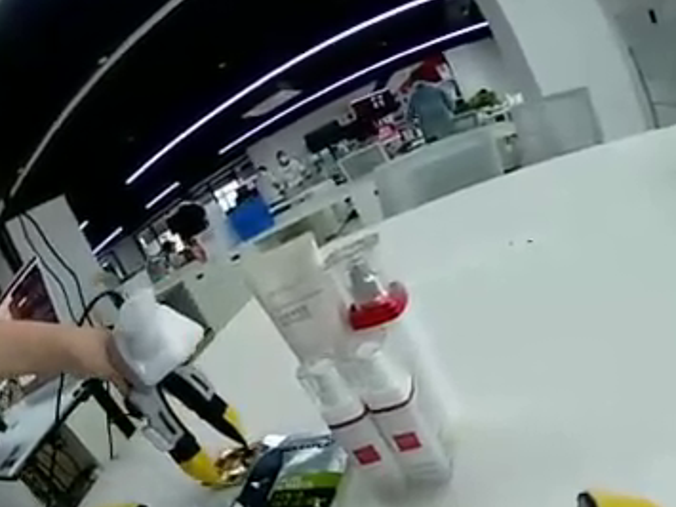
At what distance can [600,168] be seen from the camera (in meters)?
0.74

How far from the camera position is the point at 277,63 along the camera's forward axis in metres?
4.54

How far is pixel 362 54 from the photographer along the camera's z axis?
16.963ft

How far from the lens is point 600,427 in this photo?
209mm

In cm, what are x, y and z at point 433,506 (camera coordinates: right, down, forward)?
(6.3, 16.7, 22.4)

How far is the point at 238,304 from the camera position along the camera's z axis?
3001 millimetres

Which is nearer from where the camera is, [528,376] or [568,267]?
[528,376]

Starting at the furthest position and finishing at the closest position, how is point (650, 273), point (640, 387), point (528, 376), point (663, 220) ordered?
point (663, 220), point (650, 273), point (528, 376), point (640, 387)

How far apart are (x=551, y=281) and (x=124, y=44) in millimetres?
3281

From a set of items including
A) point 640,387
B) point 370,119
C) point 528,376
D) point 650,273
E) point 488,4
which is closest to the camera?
point 640,387

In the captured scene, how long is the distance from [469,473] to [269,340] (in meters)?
0.52

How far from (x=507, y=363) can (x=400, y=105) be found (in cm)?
490.6

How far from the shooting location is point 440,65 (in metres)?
5.06

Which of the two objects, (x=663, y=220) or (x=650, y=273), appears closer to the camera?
(x=650, y=273)

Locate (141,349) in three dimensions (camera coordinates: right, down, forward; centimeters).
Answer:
(-17.0, 7.6, 30.8)

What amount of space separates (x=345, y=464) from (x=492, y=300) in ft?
0.86

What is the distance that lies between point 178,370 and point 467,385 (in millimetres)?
288

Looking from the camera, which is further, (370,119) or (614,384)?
(370,119)

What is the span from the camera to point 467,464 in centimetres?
24.5

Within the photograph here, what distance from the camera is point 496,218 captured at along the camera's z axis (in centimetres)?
73.7

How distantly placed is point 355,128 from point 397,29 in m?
1.67

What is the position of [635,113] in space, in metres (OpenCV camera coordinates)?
(1.976, -1.081, 2.083)

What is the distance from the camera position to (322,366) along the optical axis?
233 millimetres
